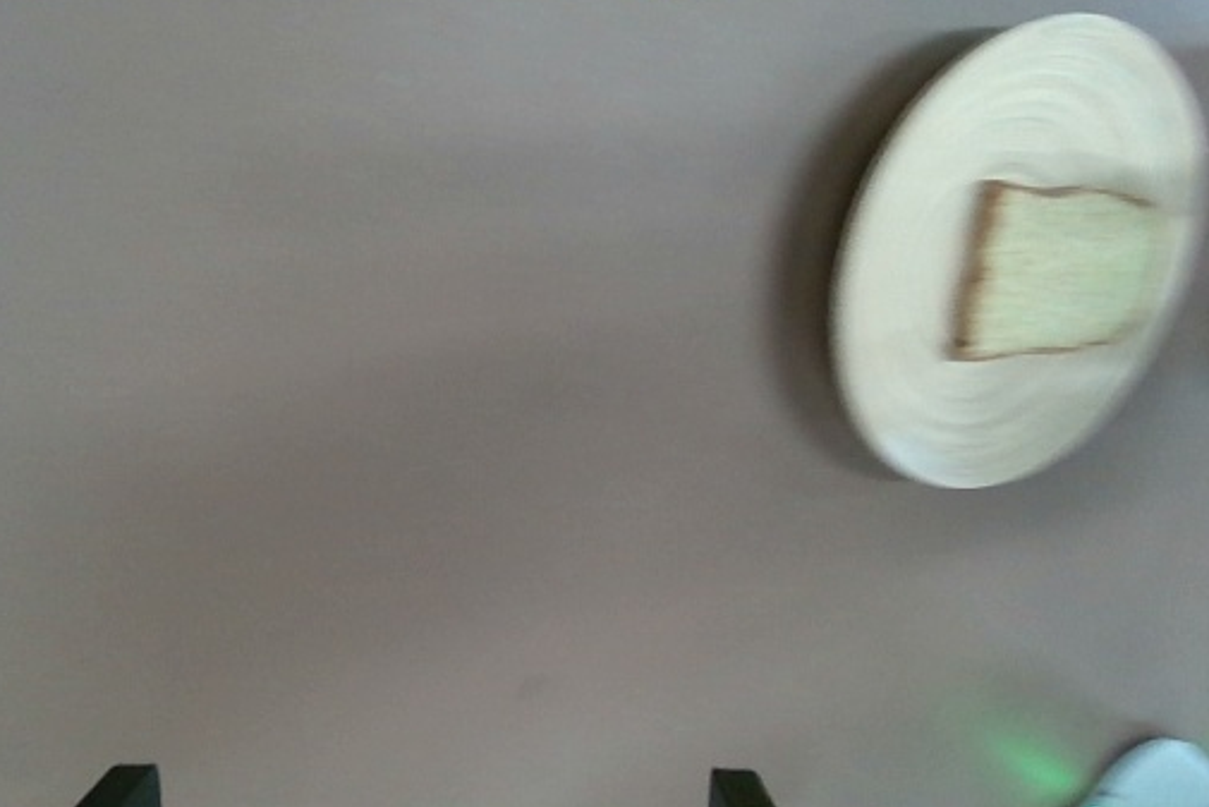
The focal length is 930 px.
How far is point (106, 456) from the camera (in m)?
0.462
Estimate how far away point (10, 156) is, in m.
0.404
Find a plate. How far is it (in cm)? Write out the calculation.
Location: (1068, 101)
Edges: (940, 484), (1096, 16)
Apparent size = sqrt((1096 - 940)**2 + (484 - 16)**2) = 493 px
Physical size ~ 30.7 cm
Depth = focal length * physical size / apparent size = 930 * 30.7 / 493 = 57.9 cm
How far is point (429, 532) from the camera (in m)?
0.547
